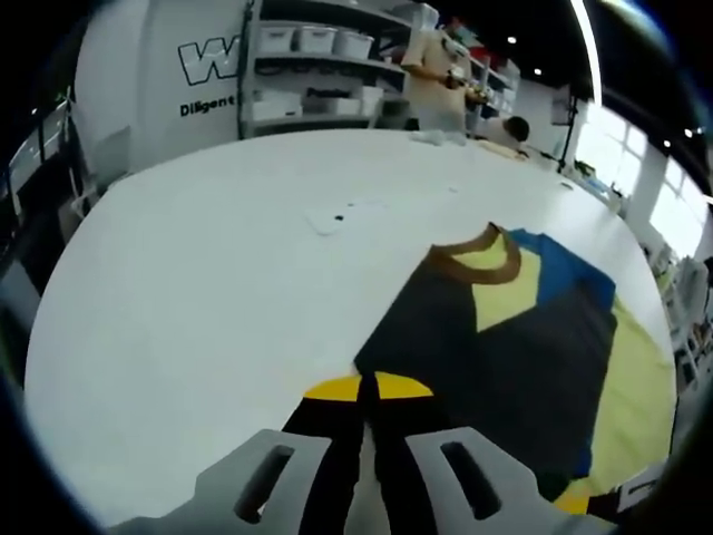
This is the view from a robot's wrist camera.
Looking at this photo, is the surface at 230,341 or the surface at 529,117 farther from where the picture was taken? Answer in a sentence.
The surface at 529,117 is the more distant one.
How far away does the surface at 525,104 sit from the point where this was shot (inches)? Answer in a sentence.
It's about 128.3 in away.
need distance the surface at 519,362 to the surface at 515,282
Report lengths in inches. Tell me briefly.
About 3.6 in.
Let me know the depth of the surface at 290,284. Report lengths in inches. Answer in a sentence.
The depth is 6.7 in.
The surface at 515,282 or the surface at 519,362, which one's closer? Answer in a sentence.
The surface at 519,362 is closest.
